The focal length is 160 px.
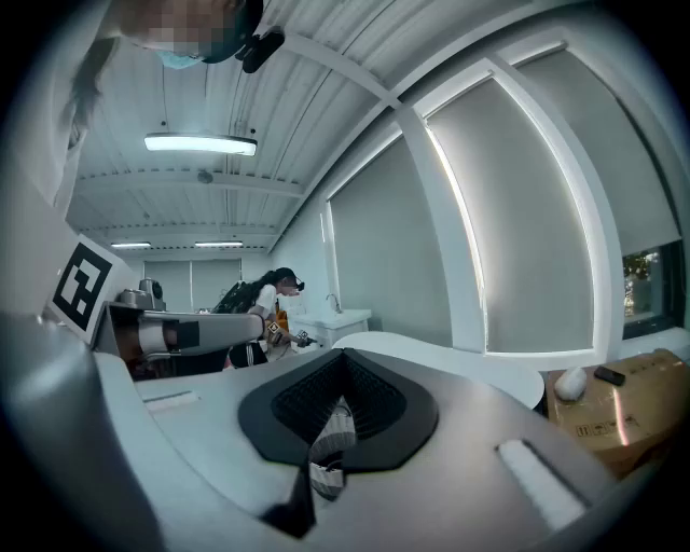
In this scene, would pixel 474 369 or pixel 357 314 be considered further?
pixel 357 314

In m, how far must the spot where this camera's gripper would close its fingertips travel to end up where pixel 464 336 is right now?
1.205

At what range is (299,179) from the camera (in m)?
2.334

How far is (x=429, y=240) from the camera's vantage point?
4.126 feet

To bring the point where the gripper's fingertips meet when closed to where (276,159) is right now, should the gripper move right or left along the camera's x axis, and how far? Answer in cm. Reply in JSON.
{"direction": "left", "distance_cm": 92.1}

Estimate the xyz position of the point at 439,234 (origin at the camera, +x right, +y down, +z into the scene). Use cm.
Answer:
(67.0, -25.0, 106.5)

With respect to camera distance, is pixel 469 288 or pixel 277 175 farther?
pixel 277 175

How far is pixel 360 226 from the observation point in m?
1.924

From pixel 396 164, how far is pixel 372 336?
1.686 meters

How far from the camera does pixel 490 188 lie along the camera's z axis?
838 millimetres

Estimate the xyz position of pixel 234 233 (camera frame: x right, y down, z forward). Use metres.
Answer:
(-2.678, -0.856, 3.400)

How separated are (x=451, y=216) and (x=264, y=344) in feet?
11.279

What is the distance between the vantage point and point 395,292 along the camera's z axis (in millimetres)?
1555

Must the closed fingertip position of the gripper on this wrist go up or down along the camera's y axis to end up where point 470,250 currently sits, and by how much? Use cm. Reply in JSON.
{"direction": "up", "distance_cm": 17.2}

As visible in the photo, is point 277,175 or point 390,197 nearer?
point 390,197

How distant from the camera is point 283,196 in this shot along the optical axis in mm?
2723

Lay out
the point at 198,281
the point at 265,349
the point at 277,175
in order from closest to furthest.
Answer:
the point at 277,175
the point at 265,349
the point at 198,281

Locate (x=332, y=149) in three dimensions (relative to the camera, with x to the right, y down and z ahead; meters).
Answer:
(-0.168, -1.472, 1.728)

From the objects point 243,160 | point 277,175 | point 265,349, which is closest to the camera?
point 243,160

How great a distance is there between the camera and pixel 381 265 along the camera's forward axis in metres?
1.688

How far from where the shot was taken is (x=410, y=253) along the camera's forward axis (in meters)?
1.411

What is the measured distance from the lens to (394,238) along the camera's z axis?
5.076 feet

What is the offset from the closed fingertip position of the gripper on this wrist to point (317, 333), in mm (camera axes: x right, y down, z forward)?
(-281, 593, 1439)

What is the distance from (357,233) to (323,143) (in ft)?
4.005

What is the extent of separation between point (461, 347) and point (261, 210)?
3.740 meters

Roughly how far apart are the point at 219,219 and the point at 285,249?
5.544ft

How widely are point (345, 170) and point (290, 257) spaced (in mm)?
2349
